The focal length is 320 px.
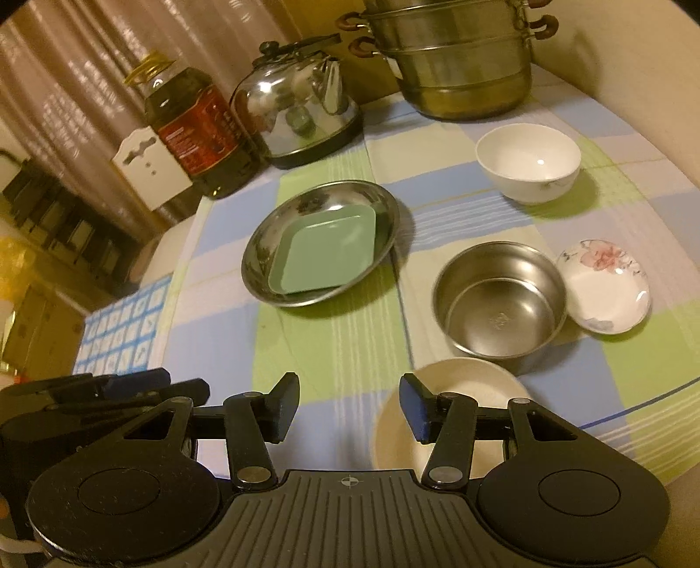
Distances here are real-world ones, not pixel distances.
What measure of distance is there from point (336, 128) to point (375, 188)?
21.7 cm

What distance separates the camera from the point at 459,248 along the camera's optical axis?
0.34 metres

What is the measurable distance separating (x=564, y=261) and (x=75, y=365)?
1781mm

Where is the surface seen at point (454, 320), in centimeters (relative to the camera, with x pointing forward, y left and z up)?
(29.2, -9.9, -1.7)

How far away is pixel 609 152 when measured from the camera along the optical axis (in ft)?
1.05

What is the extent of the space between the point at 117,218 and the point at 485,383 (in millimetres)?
2418

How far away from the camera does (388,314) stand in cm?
33.3

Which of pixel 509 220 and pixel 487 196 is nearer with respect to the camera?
pixel 509 220

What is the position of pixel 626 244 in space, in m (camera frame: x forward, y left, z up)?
(0.252, -0.298, 0.062)

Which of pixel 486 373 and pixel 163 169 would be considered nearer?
pixel 486 373

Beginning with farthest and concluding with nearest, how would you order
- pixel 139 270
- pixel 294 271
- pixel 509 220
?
pixel 139 270, pixel 294 271, pixel 509 220

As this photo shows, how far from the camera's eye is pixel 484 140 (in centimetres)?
33.3

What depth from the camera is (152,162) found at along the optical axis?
1233mm

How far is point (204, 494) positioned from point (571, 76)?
794mm

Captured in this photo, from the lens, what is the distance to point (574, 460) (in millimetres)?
53

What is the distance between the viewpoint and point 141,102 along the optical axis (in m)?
1.18

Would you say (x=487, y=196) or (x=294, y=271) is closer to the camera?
(x=487, y=196)

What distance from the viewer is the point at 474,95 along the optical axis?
41.1 cm

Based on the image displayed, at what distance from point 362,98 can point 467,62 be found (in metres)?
0.33

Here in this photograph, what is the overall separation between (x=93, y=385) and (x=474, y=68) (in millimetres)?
581

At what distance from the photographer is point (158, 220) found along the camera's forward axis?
1758 mm

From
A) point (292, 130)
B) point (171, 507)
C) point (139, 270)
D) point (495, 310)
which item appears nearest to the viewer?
point (171, 507)

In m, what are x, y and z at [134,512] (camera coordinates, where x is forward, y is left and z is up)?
(0.039, 0.037, -0.037)
